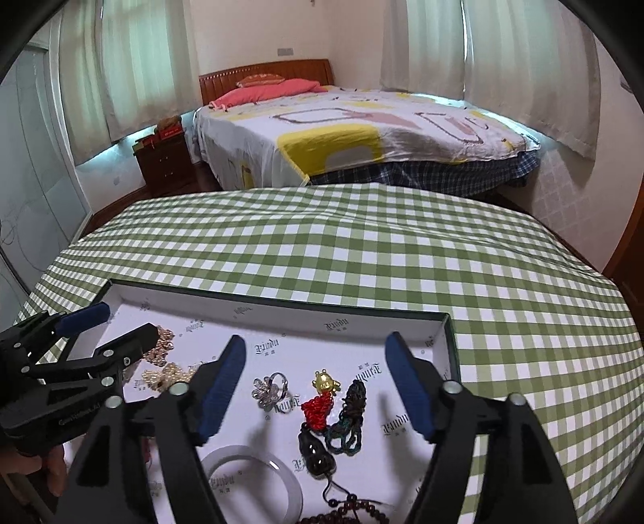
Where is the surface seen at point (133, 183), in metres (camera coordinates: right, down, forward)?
(-1.721, -0.892, 1.773)

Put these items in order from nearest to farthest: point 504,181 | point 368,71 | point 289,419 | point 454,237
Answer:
point 289,419, point 454,237, point 504,181, point 368,71

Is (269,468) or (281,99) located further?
(281,99)

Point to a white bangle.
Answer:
[258, 480]

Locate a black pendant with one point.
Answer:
[316, 452]

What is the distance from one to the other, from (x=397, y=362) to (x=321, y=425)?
65 mm

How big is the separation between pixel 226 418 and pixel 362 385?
9.4 cm

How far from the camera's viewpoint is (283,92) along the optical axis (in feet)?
4.972

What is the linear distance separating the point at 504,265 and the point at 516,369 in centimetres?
12.5

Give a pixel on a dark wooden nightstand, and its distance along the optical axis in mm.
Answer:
[163, 161], 1556 mm

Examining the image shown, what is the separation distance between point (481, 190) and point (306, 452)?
998 millimetres

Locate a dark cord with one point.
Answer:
[350,415]

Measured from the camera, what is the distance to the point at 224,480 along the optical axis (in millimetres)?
108

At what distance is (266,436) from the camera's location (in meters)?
0.131

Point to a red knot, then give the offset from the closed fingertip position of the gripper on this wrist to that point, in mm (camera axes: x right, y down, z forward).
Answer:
[316, 413], offset (0, 43, 0)

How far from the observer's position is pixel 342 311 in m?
0.161

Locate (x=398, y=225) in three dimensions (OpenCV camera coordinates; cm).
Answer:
(10.8, -6.5, 29.7)

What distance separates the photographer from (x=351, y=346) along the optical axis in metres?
0.172

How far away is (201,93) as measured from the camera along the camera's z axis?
5.066 ft

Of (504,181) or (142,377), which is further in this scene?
(504,181)

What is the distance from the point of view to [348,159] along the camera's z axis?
0.433 meters

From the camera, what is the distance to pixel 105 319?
0.157 metres

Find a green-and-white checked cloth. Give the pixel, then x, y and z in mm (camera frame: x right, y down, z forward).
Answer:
(403, 258), at (87, -18, 230)
